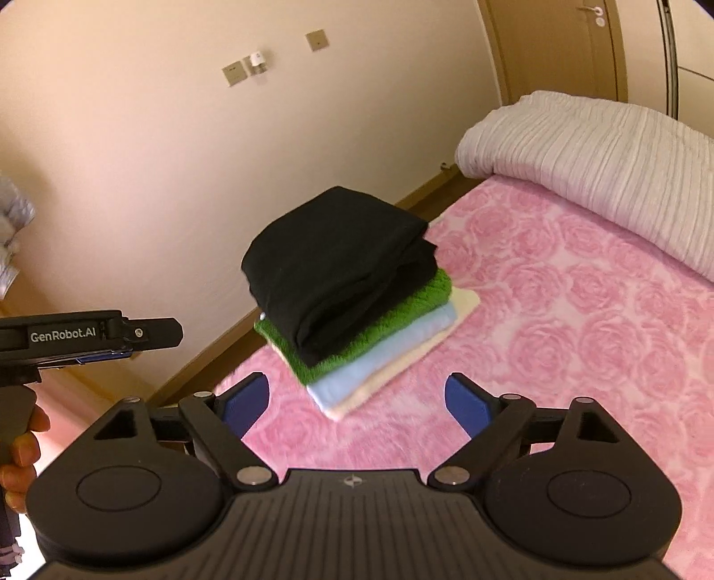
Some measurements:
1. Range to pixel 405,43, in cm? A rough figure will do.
Roughly 128cm.
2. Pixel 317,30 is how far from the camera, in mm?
Roughly 1067mm.
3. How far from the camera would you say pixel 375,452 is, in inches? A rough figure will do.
Roughly 18in.
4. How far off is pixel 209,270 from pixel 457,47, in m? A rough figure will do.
Roughly 1.78m.
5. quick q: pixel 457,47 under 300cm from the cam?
Yes.
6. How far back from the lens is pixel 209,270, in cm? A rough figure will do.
Roughly 134cm.
